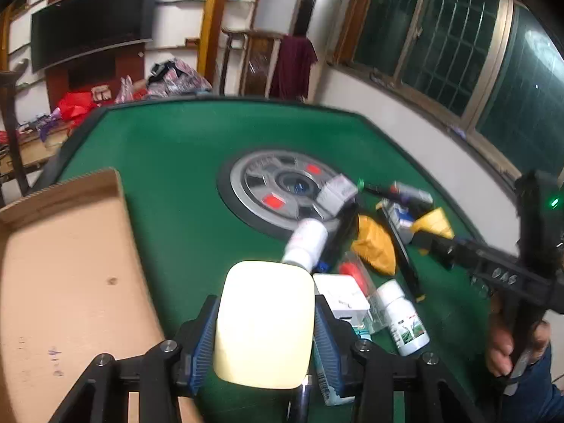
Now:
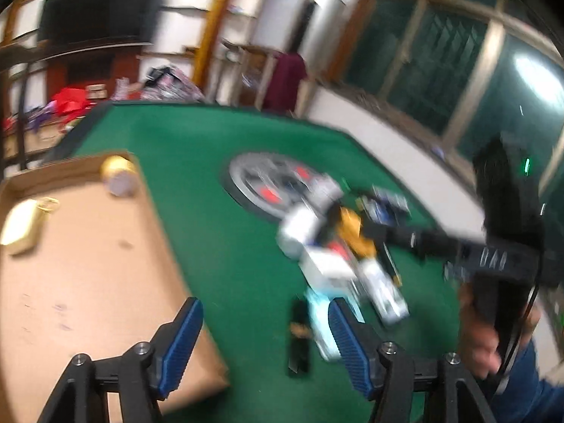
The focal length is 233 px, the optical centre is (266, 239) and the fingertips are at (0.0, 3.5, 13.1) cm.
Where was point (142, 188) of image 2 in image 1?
[125, 213]
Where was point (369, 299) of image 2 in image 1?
[385, 329]
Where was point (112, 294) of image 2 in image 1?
[99, 336]
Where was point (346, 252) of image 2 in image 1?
[360, 271]
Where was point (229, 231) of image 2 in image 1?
[227, 252]
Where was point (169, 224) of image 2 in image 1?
[159, 248]
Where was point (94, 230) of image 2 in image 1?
[81, 262]
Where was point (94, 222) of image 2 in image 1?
[82, 253]
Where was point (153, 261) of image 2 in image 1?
[135, 300]
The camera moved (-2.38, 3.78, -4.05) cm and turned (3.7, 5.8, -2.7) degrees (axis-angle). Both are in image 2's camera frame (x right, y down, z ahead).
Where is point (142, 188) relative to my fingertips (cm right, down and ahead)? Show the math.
Match in image 1: (125, 213)
Lens distortion: too large to triangulate
Depth by eye ≈ 22.9 cm
Right of the camera ≈ -13.8 cm
Down from the camera ≈ -5.7 cm
From the fingertips = (right, down, depth) - fingertips = (-13.8, -5.7, 22.9) - (0.0, 3.5, 13.1) = (-13.8, -9.2, 9.8) cm
Would the fingertips close on that exact spot? no
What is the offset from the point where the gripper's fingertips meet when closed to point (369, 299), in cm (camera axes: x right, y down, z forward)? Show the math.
Match in image 1: (385, 329)
Lens distortion: too large to triangulate
Depth by eye ≈ 25.3 cm
Right of the camera ≈ 12.2 cm
Down from the camera ≈ 7.1 cm
From the fingertips = (right, down, depth) - fingertips = (12.2, 7.1, 25.3) - (0.0, 3.5, 13.1) = (12.2, 3.6, 12.2) cm
Would the fingertips close on that exact spot? no
